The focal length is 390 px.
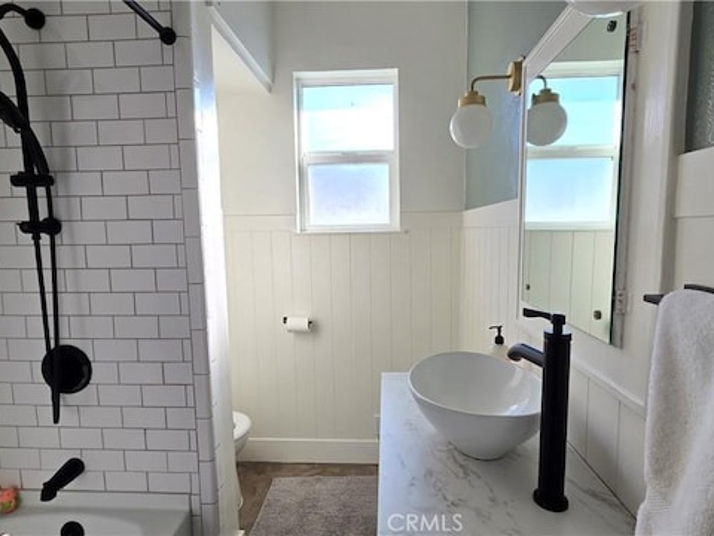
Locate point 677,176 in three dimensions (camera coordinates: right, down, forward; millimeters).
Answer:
(516, -147, 625)

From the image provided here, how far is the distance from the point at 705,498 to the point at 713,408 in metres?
0.09

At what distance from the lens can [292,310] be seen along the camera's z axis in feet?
7.71

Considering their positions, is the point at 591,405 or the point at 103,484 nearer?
the point at 591,405

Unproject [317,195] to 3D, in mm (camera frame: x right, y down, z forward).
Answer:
(-243, -444, 2432)

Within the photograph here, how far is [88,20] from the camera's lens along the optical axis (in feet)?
4.08

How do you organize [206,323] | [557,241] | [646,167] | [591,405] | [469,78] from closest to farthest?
[646,167]
[591,405]
[557,241]
[206,323]
[469,78]

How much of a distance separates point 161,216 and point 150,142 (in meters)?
0.24

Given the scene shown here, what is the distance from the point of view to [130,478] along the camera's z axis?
4.56 ft

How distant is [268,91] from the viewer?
7.37ft

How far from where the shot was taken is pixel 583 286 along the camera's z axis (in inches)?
36.4

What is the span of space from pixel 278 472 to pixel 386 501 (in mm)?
1823

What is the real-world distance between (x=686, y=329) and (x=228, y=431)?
1.45 metres

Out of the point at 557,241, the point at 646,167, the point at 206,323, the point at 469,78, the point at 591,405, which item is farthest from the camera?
the point at 469,78

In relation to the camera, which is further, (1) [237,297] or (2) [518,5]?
(1) [237,297]

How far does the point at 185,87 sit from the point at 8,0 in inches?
25.9

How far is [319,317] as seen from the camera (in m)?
2.35

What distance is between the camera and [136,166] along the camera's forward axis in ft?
4.21

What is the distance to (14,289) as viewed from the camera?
4.38ft

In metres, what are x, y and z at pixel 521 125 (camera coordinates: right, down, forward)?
(0.56, -0.48, 1.33)

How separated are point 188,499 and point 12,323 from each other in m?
0.84

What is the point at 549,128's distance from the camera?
1.12 m
